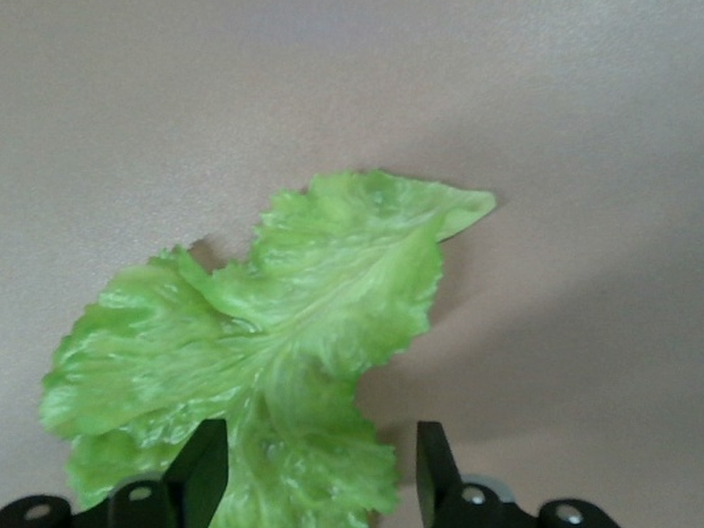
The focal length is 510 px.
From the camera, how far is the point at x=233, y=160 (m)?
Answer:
0.169
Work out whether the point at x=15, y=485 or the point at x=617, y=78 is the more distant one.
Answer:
point at x=15, y=485
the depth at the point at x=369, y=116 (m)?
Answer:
0.164
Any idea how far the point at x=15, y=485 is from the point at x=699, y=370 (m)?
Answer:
0.244
